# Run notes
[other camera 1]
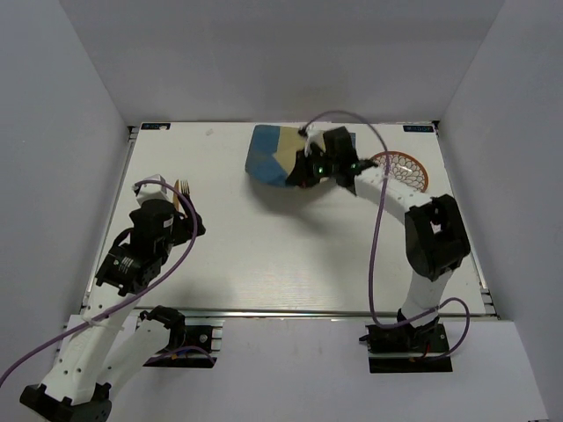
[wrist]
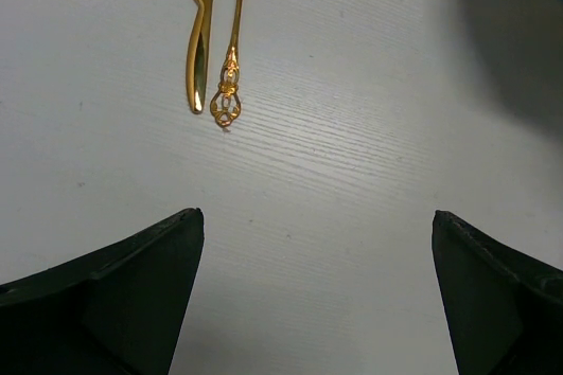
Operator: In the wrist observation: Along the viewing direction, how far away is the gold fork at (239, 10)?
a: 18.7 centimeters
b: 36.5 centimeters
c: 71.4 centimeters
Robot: b
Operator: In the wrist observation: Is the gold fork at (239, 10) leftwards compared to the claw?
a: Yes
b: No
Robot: a
